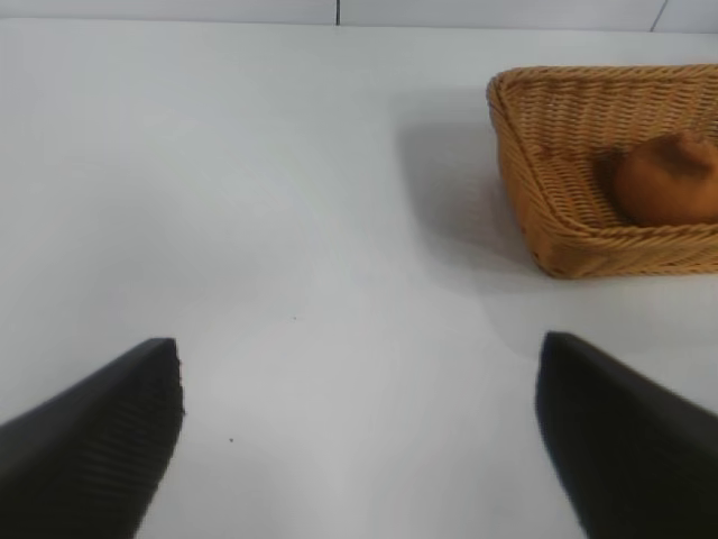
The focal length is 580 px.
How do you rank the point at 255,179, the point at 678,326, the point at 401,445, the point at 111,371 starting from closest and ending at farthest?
the point at 111,371
the point at 401,445
the point at 678,326
the point at 255,179

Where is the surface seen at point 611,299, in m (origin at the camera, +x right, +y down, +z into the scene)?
(0.194, 0.035, 0.459)

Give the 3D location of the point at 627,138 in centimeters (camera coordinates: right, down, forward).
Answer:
(24.4, -10.8, 54.4)

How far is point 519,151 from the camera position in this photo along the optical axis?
44.2 centimetres

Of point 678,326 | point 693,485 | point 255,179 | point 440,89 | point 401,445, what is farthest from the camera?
point 440,89

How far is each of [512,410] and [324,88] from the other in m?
0.380

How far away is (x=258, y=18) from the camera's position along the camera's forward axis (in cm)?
67.6

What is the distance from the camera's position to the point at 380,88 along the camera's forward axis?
2.017 feet

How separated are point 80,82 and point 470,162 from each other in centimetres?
39.4

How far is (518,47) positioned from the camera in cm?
68.3

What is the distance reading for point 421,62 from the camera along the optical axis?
2.130ft

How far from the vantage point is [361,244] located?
477 mm

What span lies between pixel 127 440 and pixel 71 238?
0.411m

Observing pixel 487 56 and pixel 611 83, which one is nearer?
pixel 611 83

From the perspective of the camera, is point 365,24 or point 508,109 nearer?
point 508,109

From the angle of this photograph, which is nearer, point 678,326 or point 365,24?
point 678,326

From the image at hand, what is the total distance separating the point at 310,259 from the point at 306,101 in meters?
0.205

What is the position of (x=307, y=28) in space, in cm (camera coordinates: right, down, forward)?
(-6.7, -26.2, 67.6)

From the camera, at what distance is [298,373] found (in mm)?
399

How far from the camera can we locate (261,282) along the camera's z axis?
445 millimetres

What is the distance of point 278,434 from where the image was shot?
1.216 ft

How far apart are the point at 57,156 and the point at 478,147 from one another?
15.14 inches

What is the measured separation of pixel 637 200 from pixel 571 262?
121mm
